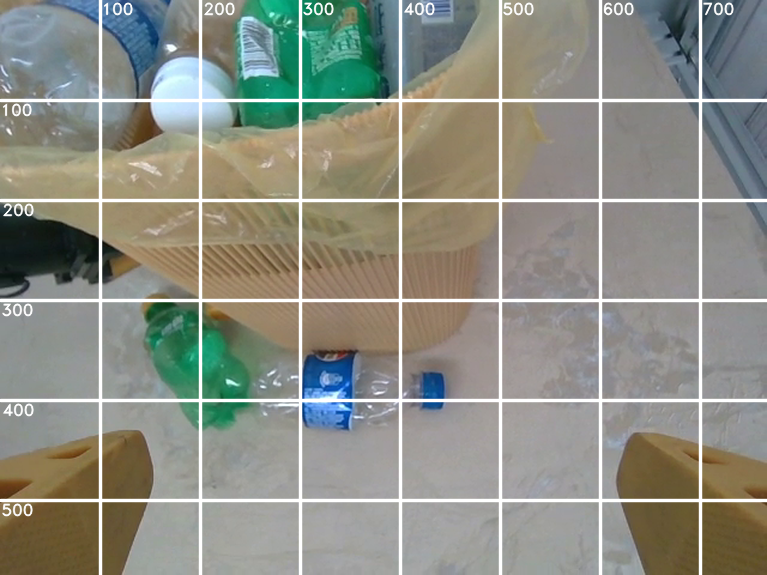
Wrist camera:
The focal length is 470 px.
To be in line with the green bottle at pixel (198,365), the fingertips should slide 6.2 inches to the left.
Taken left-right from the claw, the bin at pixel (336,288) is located 1.1 inches to the left.
